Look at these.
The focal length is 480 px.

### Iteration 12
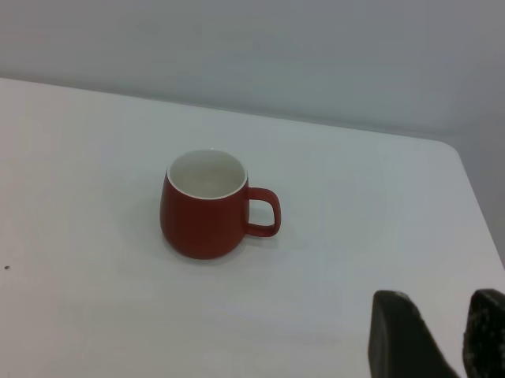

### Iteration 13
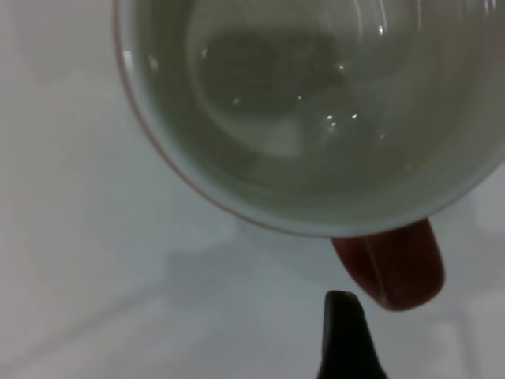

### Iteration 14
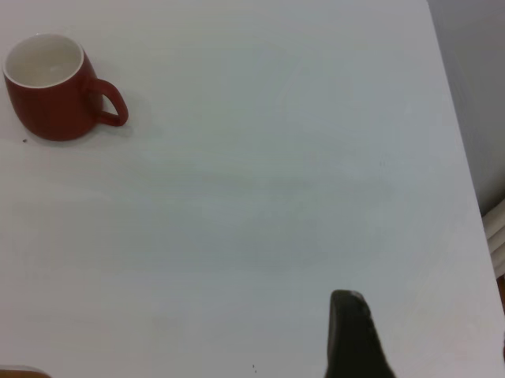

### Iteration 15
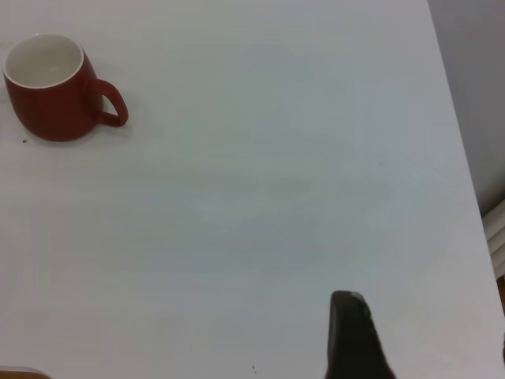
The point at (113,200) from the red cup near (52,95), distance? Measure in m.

0.122 metres

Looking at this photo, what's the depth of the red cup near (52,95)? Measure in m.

0.479 metres

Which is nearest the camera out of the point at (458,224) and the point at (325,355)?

The point at (325,355)

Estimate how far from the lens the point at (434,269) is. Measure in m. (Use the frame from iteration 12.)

0.509 metres

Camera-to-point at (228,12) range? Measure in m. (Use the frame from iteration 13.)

0.166 metres

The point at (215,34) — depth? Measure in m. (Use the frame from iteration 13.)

0.168 metres

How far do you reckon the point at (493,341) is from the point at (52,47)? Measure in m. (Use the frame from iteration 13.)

0.214 metres

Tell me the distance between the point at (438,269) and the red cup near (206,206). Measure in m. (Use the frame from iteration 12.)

0.256 metres

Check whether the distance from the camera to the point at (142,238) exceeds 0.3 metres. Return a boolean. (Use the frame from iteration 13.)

False

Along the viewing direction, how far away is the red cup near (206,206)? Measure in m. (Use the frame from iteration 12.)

0.448 metres

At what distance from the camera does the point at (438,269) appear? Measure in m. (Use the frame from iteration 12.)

0.510 metres

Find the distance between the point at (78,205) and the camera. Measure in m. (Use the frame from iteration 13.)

0.176 metres

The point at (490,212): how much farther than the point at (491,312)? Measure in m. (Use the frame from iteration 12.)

0.725 metres

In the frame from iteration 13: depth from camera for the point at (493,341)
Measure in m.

0.214 metres

